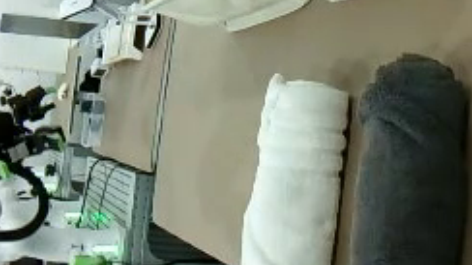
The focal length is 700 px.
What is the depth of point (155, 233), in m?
2.171
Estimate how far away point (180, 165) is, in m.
1.147
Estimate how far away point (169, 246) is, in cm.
219.7
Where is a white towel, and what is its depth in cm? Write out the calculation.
Position in the image: (295, 198)
Endpoints: (254, 186), (339, 197)
Size in the image = sqrt((339 - 254)^2 + (197 - 186)^2) = 86 px
Actual size ≈ 7.9 cm
Depth = focal length * actual size / size in the image = 700 * 7.9 / 86 = 64.3 cm
